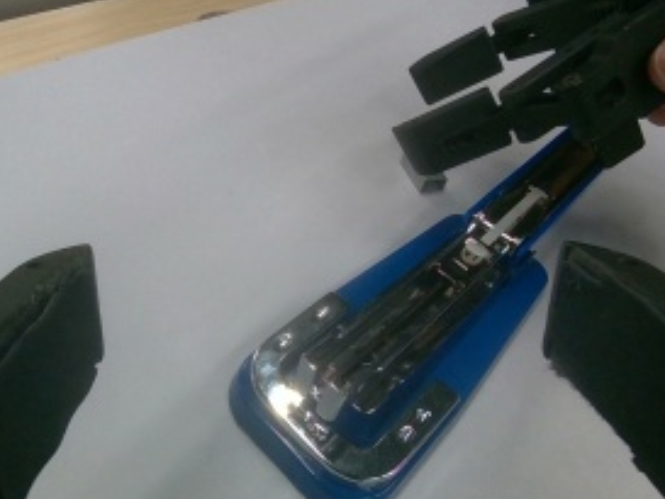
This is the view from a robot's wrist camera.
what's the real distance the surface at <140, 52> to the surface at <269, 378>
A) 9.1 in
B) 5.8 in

A) 9.1 in

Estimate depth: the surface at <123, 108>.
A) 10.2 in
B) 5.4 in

A) 10.2 in

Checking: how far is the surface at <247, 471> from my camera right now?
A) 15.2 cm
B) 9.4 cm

A) 15.2 cm

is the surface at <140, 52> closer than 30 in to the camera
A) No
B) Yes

B) Yes

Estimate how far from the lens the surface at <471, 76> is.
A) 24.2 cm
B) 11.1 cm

A) 24.2 cm

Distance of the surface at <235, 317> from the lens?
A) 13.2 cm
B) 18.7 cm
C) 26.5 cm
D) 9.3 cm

B) 18.7 cm

